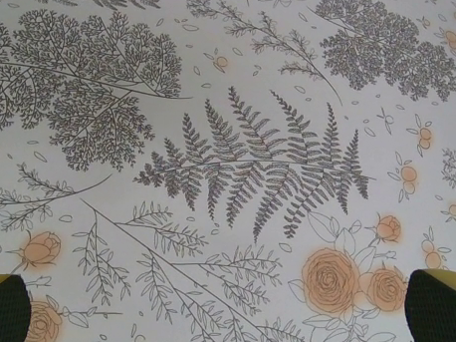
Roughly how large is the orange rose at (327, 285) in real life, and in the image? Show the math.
Real span ≈ 3.9 cm
Opposite edges: (320, 310), (339, 251)
Apparent span = √((339 - 320)² + (310 - 251)²) = 62 px
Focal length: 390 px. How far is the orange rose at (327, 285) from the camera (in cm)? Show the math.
Distance = focal length · real span / apparent span = 390 · 3.9 / 62 = 24.5 cm
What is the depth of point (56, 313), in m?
0.206
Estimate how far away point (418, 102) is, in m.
0.297
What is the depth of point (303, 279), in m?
0.241
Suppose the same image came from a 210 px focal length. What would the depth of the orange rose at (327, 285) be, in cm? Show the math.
Distance = focal length · real span / apparent span = 210 · 3.9 / 62 = 13.2 cm
